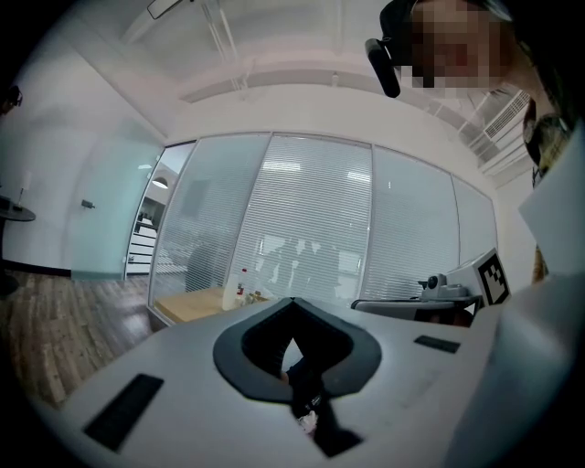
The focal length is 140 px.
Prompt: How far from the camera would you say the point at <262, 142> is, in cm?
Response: 131.9 centimeters

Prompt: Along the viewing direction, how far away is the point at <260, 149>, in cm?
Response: 130.0 centimeters

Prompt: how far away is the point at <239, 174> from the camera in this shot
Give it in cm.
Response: 126.6 centimeters

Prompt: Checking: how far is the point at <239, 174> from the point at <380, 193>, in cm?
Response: 132.4 centimeters

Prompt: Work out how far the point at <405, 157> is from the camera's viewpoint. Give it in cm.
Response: 108.5 centimeters

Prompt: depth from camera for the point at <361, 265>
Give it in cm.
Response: 96.9 centimeters

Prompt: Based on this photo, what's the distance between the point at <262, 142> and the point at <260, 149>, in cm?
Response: 10.9 centimeters

